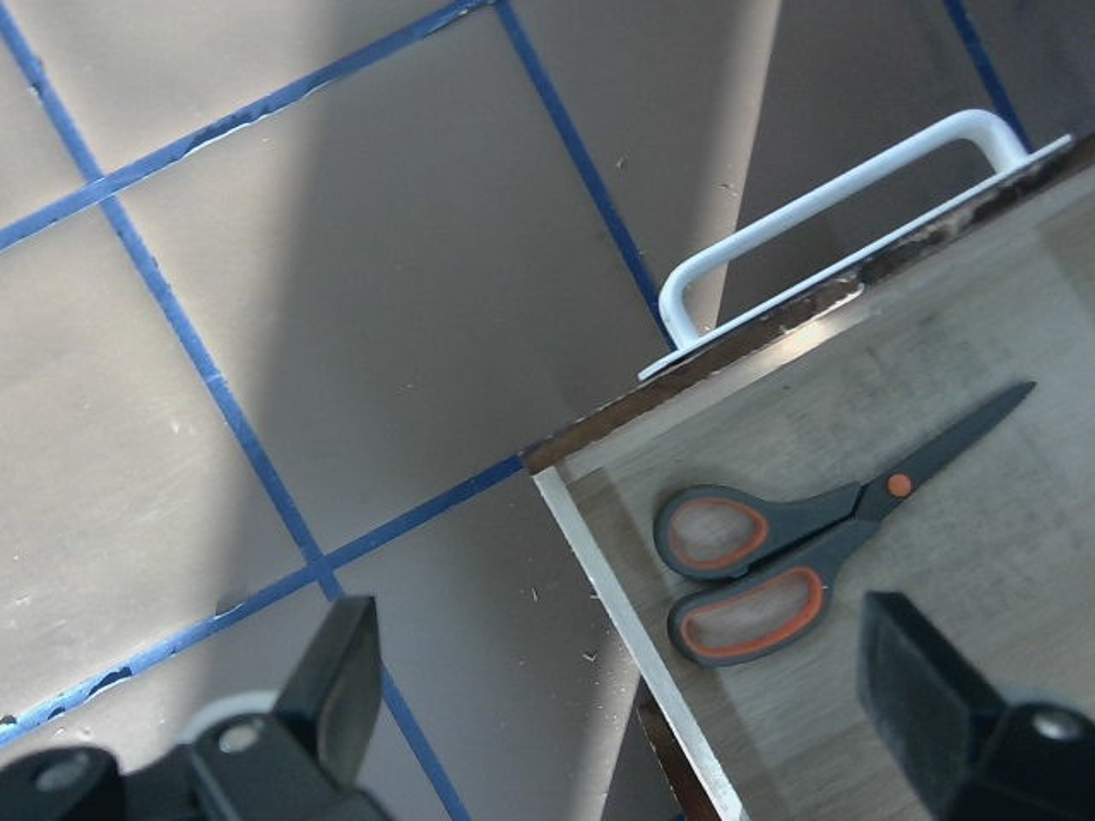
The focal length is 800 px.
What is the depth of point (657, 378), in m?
0.299
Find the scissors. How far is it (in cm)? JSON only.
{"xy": [716, 531], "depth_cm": 35.8}
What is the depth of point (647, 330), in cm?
46.6
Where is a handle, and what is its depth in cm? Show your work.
Position in the image: (739, 623)
Edge pixels: (768, 569), (800, 637)
Span in the image = sqrt((800 - 768)**2 + (637 - 569)**2) = 75 px
Real span ~ 3.4 cm
Depth = focal length * real span / span in the image = 800 * 3.4 / 75 = 36.3 cm
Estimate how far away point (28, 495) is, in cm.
43.8
